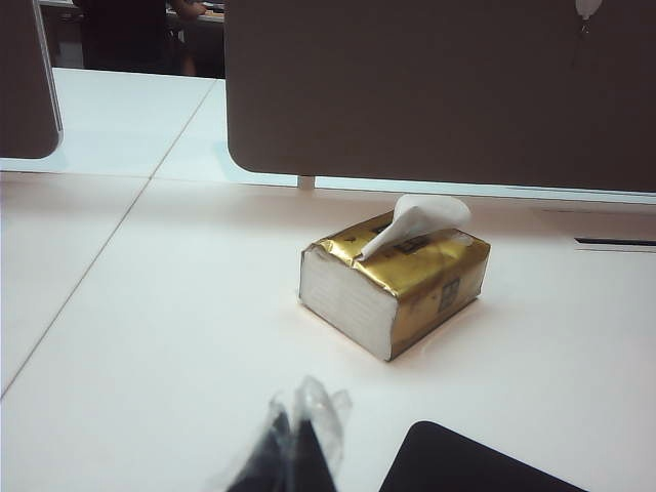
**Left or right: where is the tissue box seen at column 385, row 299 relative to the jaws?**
Right

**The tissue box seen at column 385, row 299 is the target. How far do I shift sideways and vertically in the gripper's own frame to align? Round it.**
Right 4 centimetres, down 11 centimetres

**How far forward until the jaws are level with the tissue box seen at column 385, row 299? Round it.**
About 20 centimetres

